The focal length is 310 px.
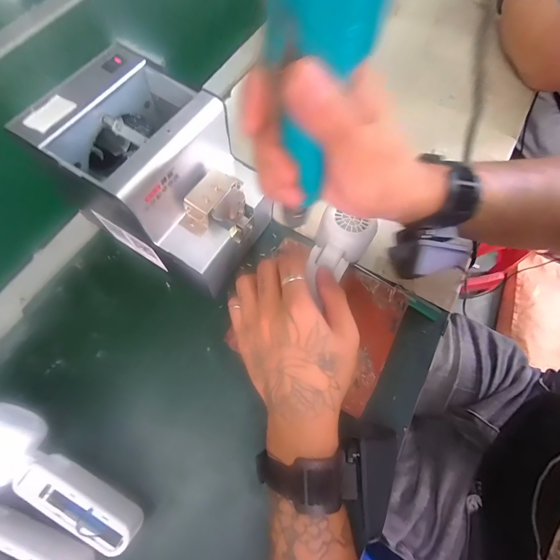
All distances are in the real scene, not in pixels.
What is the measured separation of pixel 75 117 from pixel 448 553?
0.58 m

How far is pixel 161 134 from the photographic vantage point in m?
0.24

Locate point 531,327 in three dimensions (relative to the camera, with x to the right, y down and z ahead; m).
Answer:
(0.817, 0.155, 1.014)

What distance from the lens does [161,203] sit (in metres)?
0.29

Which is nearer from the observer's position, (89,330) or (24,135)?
(24,135)

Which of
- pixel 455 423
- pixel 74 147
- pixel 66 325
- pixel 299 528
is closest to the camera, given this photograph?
pixel 299 528

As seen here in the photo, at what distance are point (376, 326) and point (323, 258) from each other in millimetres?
85

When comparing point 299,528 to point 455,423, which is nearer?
point 299,528

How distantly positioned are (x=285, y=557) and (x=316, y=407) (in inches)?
3.92

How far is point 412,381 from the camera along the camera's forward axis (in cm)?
33.1

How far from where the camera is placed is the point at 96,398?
0.30m

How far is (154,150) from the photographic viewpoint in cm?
23.7

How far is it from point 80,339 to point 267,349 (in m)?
0.21

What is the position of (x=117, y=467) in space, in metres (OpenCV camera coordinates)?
(-0.147, 0.169, 0.281)

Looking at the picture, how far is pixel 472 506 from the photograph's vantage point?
367 mm

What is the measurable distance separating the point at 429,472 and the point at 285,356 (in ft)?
0.99

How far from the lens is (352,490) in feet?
0.77

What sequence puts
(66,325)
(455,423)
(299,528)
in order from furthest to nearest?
(455,423) → (66,325) → (299,528)

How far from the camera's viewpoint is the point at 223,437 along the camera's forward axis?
0.31 m

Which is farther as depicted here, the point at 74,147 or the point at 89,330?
the point at 89,330

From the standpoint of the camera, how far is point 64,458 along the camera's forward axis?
0.27 metres

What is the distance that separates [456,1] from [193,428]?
0.81 m

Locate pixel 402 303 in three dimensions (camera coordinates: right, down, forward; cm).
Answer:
(12.5, 2.4, 31.5)
